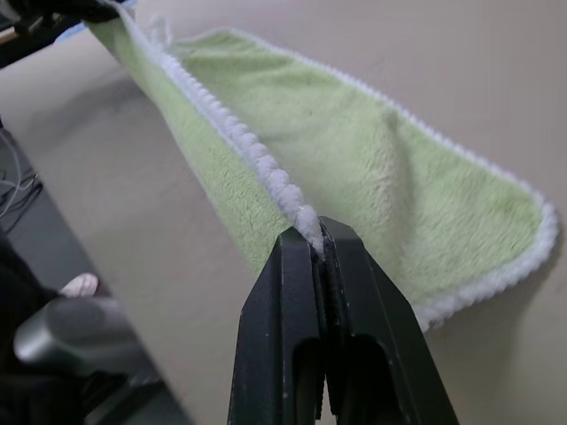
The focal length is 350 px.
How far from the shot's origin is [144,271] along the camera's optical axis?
217 millimetres

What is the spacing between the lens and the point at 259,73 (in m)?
0.324

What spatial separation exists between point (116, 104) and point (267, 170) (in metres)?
0.335

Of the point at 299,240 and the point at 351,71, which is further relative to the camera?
the point at 351,71

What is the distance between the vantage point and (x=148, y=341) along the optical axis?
0.186m

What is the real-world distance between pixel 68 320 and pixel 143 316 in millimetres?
266

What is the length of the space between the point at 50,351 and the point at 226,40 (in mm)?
387

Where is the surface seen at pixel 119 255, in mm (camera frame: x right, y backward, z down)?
(-107, -233, 29)

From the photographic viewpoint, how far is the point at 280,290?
64mm

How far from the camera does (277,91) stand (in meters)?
0.298

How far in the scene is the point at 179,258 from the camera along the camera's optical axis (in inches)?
8.49

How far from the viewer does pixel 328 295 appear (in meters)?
0.068

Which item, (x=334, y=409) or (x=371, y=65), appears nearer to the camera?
(x=334, y=409)

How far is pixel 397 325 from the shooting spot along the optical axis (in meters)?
0.061

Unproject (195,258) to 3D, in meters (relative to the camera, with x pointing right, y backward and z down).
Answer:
(-0.051, -0.211, 0.028)

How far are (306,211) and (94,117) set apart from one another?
0.362 meters

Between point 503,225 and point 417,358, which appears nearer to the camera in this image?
point 417,358

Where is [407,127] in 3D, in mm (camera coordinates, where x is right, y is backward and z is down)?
(82, -224, -54)

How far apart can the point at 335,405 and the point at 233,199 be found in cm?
7.9

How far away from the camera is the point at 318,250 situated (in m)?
0.078

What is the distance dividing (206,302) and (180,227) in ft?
0.204

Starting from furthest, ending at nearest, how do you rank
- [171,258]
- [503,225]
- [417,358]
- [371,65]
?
[371,65] → [171,258] → [503,225] → [417,358]

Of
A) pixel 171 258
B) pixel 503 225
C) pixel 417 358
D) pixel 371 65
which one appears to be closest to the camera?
pixel 417 358
